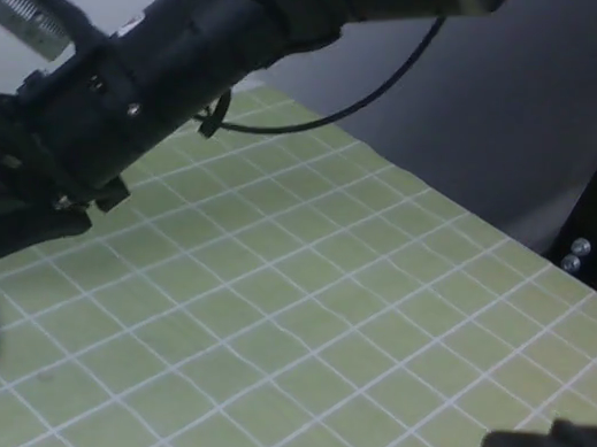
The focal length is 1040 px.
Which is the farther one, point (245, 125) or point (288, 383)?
point (245, 125)

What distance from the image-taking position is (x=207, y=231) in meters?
0.771

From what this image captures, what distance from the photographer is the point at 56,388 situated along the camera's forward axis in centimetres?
57.9

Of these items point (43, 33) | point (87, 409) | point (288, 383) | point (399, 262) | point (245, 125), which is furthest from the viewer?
point (245, 125)

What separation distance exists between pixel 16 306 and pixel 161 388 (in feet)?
0.350

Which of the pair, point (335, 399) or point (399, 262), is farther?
point (399, 262)

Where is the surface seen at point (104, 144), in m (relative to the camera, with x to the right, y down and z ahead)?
(-0.093, -0.039, 0.494)

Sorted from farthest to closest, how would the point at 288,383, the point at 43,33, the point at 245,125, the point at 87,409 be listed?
the point at 245,125
the point at 288,383
the point at 87,409
the point at 43,33

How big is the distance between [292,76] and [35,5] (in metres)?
0.613

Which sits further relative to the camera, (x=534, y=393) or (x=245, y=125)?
(x=245, y=125)

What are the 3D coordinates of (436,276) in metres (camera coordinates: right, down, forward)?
(0.104, 0.041, 0.821)

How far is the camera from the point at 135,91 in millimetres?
486

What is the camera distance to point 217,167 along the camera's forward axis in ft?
2.809

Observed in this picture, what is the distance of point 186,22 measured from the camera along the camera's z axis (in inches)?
18.78

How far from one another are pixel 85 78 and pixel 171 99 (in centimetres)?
4.3

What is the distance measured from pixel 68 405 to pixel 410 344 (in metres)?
0.260

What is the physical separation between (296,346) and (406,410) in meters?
0.080

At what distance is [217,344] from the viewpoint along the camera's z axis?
0.663 m

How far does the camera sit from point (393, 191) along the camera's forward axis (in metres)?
0.917

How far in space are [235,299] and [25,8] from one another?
11.79 inches

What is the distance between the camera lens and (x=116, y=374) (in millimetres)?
608

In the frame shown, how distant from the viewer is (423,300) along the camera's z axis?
78.7cm

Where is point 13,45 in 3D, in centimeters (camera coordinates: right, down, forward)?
(-20.0, -12.7, 71.6)
